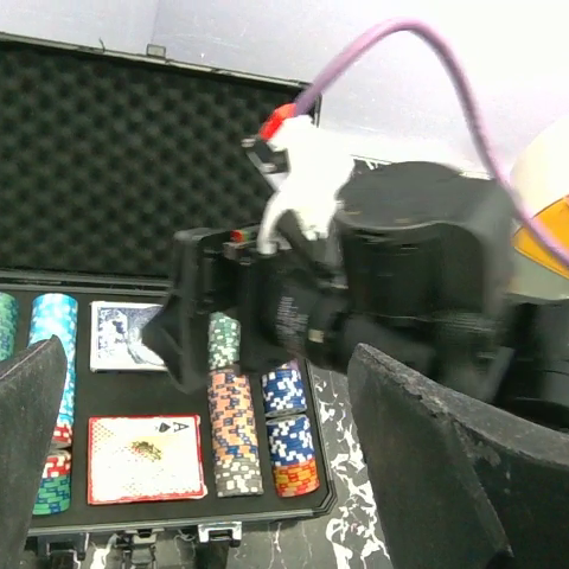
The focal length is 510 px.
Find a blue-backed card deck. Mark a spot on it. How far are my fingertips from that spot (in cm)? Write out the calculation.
Where the fingertips would meet: at (202, 350), depth ≈ 14.9 cm
Blue-backed card deck: at (121, 355), depth ≈ 44.7 cm
Forward = object depth - fingertip depth = 44.7 - 14.9 = 29.8 cm
Right of the fingertips ≈ -7.6 cm
Down from the fingertips ≈ 3.9 cm
Straight-line distance = √(forward² + right² + down²) = √(29.8² + (-7.6)² + 3.9²) = 31.0 cm
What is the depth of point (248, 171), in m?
0.522
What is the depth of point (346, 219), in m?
0.216
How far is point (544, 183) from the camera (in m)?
0.578
